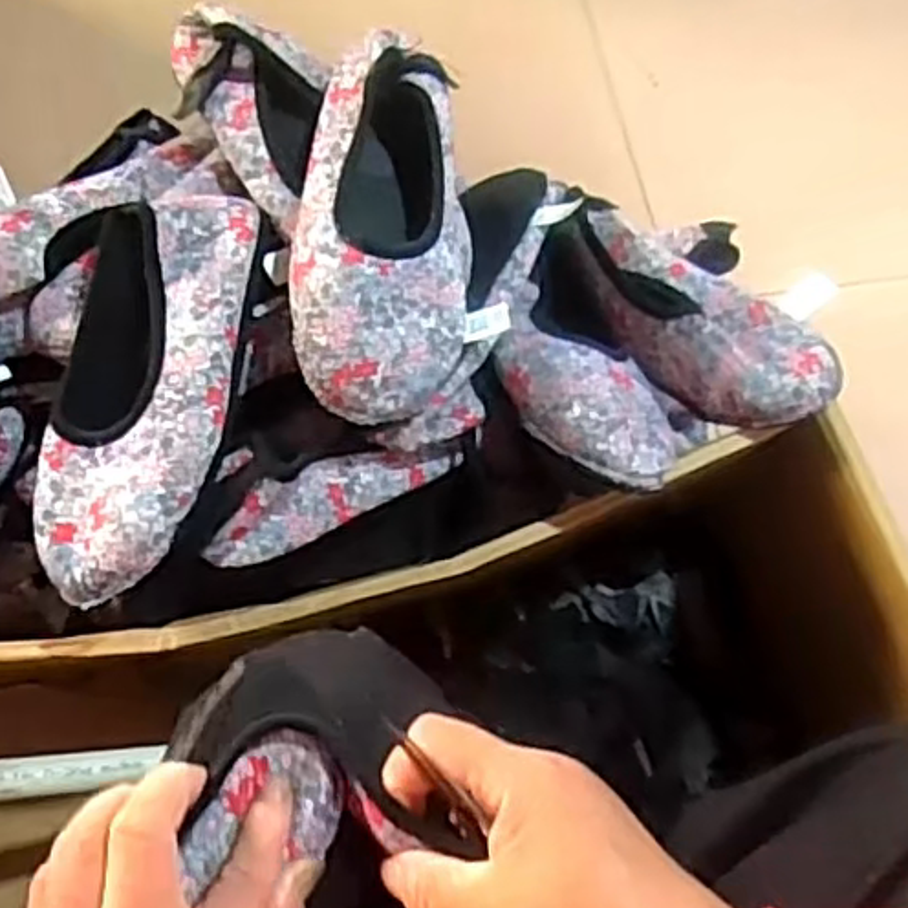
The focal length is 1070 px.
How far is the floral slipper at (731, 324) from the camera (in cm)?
71.8
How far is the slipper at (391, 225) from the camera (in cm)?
63.4
